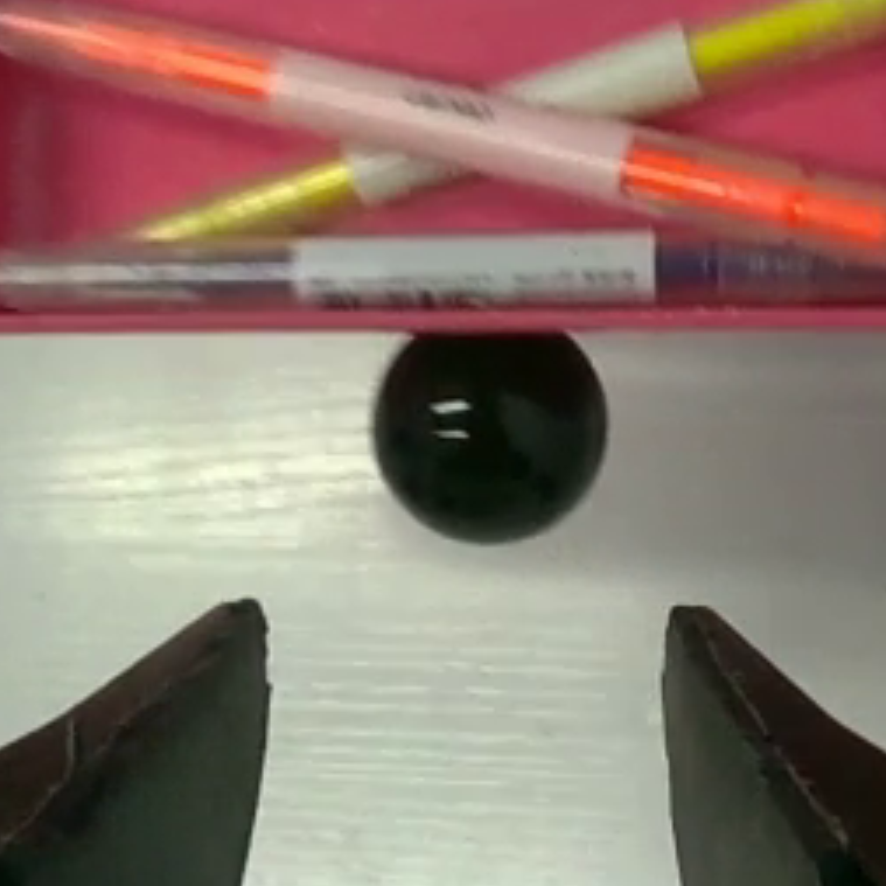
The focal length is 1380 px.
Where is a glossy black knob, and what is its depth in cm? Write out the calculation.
Pixel: (492, 418)
Endpoints: (376, 437), (604, 437)
Size in pixels = 604 - 376 = 228 px
Real size ~ 2.9 cm
Distance from the camera = focal length * real size / size in pixels = 1380 * 2.9 / 228 = 17.6 cm
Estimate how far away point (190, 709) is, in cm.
11.8
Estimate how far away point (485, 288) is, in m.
0.173
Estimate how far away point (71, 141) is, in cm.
20.1
